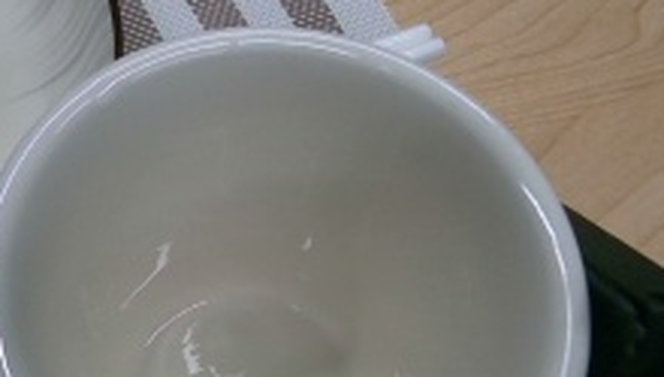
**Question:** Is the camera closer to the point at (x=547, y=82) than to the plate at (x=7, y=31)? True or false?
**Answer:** false

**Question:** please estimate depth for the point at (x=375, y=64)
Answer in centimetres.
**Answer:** The depth is 8.4 cm.

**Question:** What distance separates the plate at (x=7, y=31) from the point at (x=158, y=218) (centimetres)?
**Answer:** It comes to 9.6 cm.

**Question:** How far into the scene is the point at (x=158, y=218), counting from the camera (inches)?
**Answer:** 3.5 in or so.

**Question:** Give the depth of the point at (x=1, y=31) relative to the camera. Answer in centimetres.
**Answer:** Its depth is about 15.4 cm.

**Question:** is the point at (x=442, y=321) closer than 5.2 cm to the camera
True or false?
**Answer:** false

